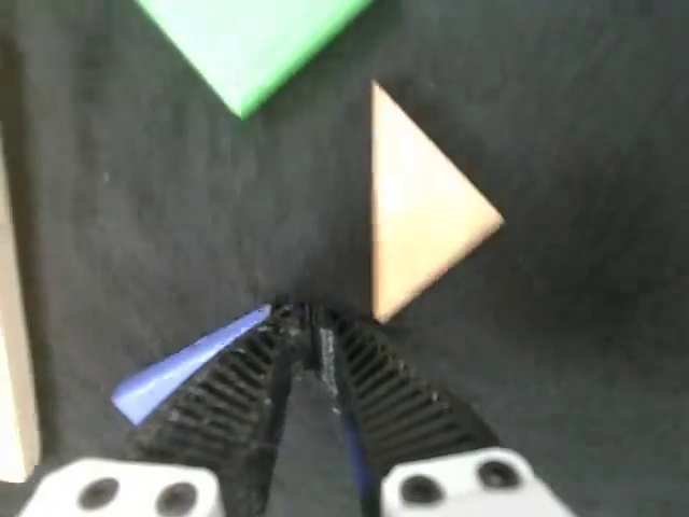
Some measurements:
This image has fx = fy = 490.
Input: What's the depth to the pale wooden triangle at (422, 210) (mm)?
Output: about 100 mm
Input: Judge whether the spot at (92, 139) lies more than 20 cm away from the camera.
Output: no
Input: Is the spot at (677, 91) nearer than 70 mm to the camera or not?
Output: no
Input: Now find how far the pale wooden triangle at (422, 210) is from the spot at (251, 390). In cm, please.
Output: about 5 cm
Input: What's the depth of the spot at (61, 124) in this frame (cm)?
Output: about 10 cm
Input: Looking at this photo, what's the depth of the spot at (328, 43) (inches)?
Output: about 4 in
